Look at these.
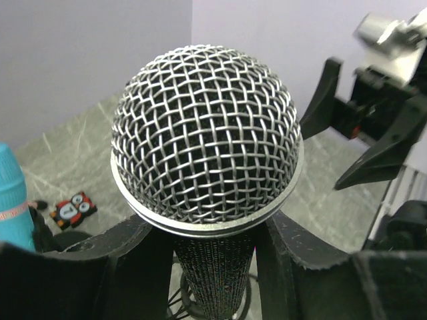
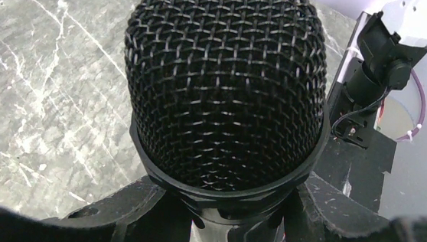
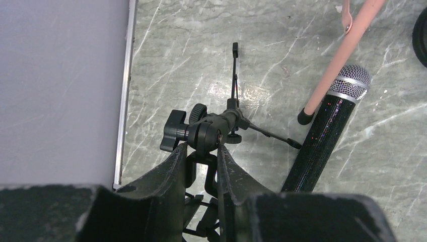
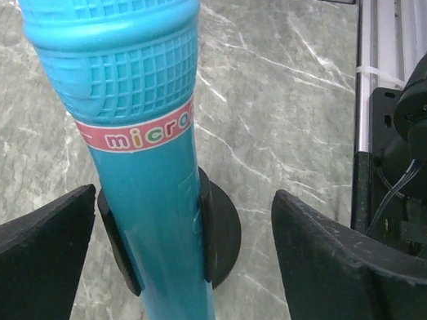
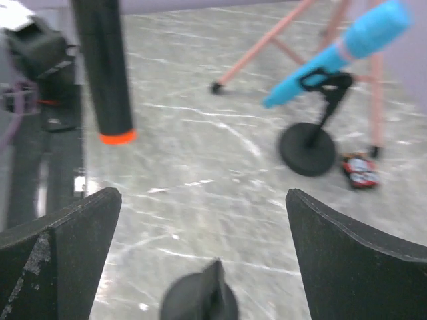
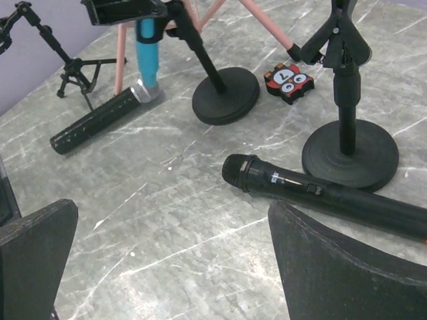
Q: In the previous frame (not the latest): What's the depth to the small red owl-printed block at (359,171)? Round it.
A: The camera is separated from the small red owl-printed block at (359,171) by 52 cm.
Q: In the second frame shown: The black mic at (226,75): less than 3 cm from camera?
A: no
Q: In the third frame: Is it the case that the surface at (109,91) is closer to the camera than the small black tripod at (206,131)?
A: no
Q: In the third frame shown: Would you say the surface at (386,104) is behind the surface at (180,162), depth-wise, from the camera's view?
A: yes
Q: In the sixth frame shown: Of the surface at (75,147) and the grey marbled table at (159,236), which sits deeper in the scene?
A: In terms of distance to the camera, between the surface at (75,147) and the grey marbled table at (159,236) the larger belongs to the surface at (75,147).
